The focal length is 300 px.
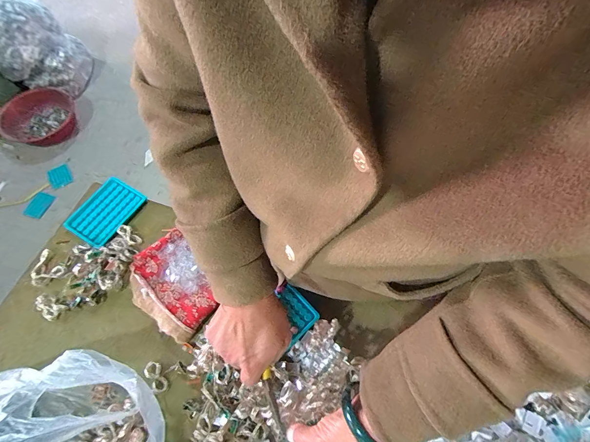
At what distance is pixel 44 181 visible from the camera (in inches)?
58.67

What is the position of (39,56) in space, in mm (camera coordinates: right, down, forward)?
(-1229, -791, 1429)

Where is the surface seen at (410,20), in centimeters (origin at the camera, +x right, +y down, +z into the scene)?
(4.6, -8.0, 11.9)

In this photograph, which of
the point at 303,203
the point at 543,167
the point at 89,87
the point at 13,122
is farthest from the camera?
the point at 89,87

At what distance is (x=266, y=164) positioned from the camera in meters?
0.220

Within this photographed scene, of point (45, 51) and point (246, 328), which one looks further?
point (45, 51)

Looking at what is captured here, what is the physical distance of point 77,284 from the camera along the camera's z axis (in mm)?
504

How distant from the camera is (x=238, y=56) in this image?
161 millimetres

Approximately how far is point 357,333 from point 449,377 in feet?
0.842

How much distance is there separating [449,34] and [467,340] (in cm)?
23.9

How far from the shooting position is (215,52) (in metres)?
0.159

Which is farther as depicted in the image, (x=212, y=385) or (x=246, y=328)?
(x=212, y=385)

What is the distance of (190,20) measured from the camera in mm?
152

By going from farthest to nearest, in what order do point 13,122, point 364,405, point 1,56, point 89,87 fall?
point 89,87 > point 13,122 > point 1,56 > point 364,405

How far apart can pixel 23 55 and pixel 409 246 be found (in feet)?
6.428

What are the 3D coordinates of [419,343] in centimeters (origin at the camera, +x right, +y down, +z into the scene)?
(11.7, 11.5, 27.9)

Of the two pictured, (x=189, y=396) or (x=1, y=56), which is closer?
(x=189, y=396)

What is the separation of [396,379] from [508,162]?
221mm

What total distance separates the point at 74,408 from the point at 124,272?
0.682 ft

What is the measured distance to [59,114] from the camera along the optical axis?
154.9 centimetres

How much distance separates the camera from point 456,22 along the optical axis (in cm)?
10.9

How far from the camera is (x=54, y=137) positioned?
1.450 meters

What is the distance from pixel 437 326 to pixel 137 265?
1.563 ft
